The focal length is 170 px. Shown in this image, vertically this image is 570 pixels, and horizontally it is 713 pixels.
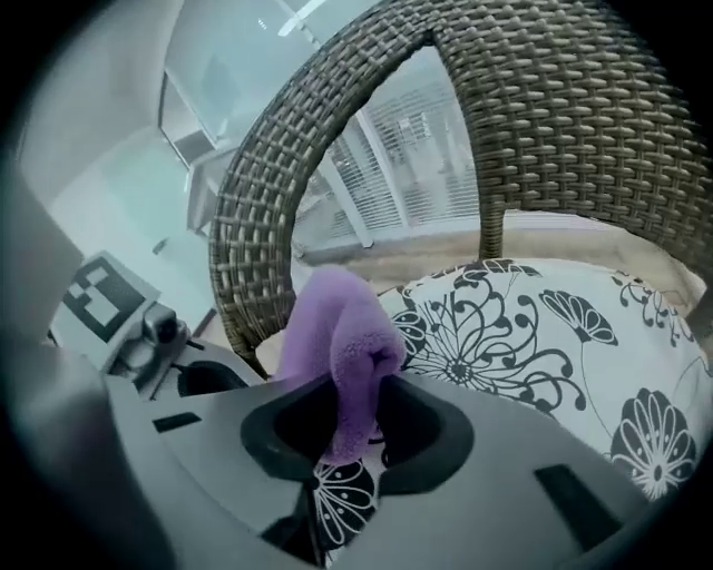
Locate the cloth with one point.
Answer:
[340,346]

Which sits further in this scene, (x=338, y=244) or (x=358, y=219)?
(x=338, y=244)

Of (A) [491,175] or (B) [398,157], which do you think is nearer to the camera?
(A) [491,175]

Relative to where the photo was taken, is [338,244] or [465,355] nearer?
[465,355]

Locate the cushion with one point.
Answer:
(535,335)

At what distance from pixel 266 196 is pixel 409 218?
0.903m

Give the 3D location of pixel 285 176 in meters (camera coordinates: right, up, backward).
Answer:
(-0.070, 0.104, -0.136)

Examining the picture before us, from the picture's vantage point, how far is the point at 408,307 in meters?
0.136

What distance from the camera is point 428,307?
13.0cm

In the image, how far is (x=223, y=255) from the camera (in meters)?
0.131

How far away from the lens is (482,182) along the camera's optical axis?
0.114m

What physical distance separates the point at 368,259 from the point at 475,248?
57.9 centimetres

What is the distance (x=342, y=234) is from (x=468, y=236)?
79.2 cm

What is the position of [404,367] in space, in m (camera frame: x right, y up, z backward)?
(0.031, -0.055, -0.105)

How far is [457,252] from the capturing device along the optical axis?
715 millimetres

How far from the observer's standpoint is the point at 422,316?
0.414ft

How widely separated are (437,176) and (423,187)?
87mm

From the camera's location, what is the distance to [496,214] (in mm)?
122

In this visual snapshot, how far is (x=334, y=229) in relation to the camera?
1163mm
